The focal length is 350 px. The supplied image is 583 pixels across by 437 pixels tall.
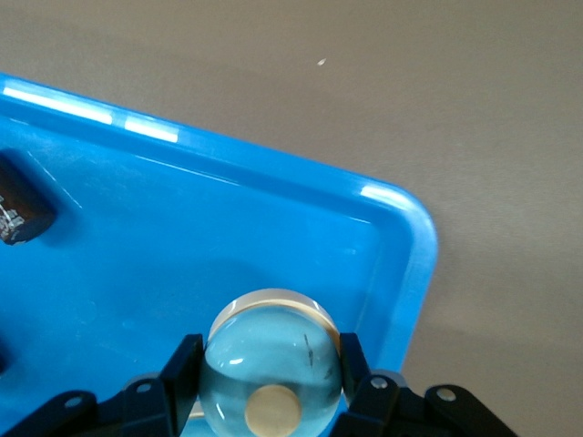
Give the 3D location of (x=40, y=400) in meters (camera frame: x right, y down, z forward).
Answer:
(-0.172, 0.123, 0.238)

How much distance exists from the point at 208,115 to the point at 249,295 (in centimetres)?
12.1

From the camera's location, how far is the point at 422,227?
0.19 meters

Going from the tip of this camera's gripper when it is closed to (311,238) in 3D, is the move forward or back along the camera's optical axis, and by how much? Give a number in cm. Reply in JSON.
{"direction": "forward", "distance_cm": 5.6}

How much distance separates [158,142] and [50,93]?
62 mm

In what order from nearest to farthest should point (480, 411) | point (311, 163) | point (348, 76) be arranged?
point (480, 411), point (311, 163), point (348, 76)

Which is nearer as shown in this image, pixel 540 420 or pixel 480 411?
pixel 480 411

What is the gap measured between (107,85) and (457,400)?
24.7 cm

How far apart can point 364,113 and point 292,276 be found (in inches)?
4.33

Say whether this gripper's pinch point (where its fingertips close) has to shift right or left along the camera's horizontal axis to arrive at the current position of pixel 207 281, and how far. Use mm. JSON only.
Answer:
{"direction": "left", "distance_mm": 44}

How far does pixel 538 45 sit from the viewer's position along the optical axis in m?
0.21

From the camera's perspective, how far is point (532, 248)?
21.7 centimetres

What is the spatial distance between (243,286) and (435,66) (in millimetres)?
179

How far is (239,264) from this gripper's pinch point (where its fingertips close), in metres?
0.07

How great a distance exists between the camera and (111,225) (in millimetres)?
225

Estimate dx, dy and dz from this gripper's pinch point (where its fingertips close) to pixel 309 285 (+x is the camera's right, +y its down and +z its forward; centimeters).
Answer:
(2.1, -1.9, 5.8)

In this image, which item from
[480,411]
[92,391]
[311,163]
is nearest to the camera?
[480,411]

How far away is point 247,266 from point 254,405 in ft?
0.35

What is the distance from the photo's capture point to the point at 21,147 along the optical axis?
0.735 feet

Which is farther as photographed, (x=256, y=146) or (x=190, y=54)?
(x=190, y=54)

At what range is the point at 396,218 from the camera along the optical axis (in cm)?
19.2

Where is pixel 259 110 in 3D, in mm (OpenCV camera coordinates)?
(-21, -68, 218)

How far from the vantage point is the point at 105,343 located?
232mm

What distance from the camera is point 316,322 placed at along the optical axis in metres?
0.14

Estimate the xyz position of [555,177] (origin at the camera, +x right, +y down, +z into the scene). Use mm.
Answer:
(159, -26, 213)

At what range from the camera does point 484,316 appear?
221 mm
